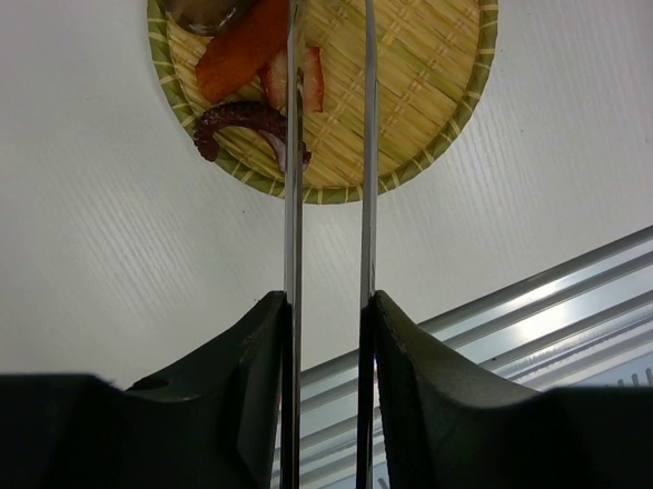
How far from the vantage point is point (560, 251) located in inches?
11.49

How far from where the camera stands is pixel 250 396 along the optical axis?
0.089 m

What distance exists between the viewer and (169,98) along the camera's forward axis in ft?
0.735

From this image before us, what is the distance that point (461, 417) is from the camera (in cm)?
4.9

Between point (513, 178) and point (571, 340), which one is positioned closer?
point (513, 178)

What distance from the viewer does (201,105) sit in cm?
23.0

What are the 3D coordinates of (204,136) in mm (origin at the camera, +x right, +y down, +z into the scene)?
(-63, -56, 225)

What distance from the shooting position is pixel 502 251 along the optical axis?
0.947 ft

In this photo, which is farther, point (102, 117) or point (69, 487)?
point (102, 117)

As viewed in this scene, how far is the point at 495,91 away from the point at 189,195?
0.193 meters

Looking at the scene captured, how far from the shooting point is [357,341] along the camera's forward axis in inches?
11.89

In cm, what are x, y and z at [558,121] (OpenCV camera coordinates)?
(14.2, -7.5, 26.4)

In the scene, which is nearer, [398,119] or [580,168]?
[398,119]

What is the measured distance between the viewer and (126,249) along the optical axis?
270mm

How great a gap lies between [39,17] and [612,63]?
324 mm

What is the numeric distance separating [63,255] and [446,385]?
0.269 m

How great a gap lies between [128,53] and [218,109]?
0.214ft
